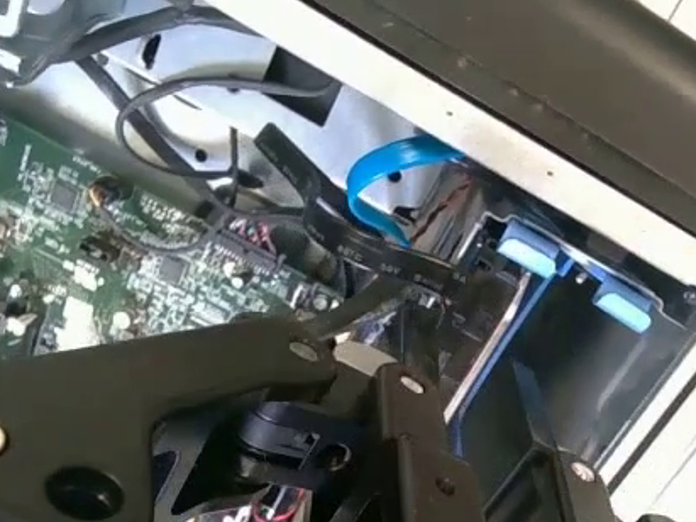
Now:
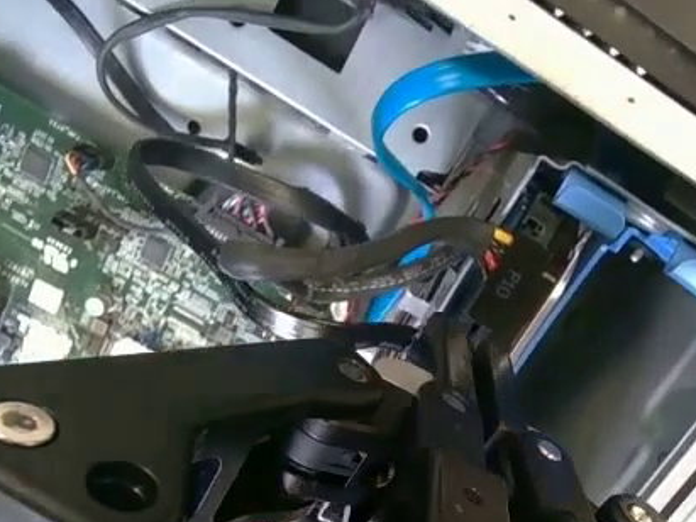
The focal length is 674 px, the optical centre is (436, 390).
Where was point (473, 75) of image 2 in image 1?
[426, 153]
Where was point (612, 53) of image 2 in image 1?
[533, 138]
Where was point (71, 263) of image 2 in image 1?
[99, 282]
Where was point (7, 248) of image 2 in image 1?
[42, 270]
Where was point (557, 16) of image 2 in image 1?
[486, 110]
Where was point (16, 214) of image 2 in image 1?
[48, 240]
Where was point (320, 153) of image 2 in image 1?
hidden
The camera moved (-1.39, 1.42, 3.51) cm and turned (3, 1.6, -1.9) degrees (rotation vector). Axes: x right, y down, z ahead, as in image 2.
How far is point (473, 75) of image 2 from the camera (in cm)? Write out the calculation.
Match in image 1: (426, 153)
Lens distortion: small
Without the rotation = (426, 153) rotated by (-3, -1.6, 1.9) degrees = (415, 191)
Shift in y = 191 − 75 = 116 px
Pixels from centre = 191 − 390 = -199 px
Depth = (focal length × move down − pixels from centre × move ahead) ÷ shift = (674 × 1.42 − (-199) × 3.51) ÷ 116 = (957.08 − (-698.49)) ÷ 116 = 1655.57 ÷ 116 = 14.3 cm
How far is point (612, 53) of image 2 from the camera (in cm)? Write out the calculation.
Match in image 1: (533, 138)
Lens distortion: small
Without the rotation = (533, 138) rotated by (-3, -1.6, 1.9) degrees = (520, 181)
Shift in y = 181 − 53 = 128 px
Pixels from centre = 181 − 390 = -209 px
Depth = (focal length × move down − pixels from centre × move ahead) ÷ shift = (674 × 1.42 − (-209) × 3.51) ÷ 128 = (957.08 − (-733.59)) ÷ 128 = 1690.67 ÷ 128 = 13.2 cm
